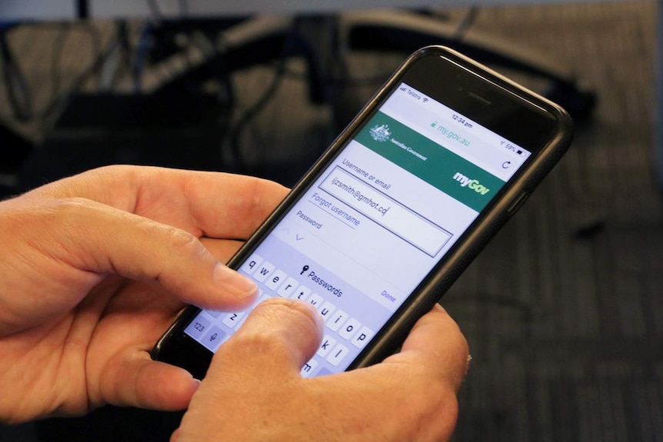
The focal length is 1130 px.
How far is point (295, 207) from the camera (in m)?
0.389
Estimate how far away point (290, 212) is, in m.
0.389
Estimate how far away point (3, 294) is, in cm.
36.6
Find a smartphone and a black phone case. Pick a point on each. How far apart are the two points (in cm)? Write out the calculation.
Smartphone: at (392, 209), depth ≈ 37.9 cm
Black phone case: at (448, 264), depth ≈ 36.7 cm
Gap across the image ≈ 2.5 cm
Depth gap = 37.9 − 36.7 = 1.2 cm
Distance = √(gap across the image² + depth gap²) = √(2.5² + 1.2²) = 2.8 cm
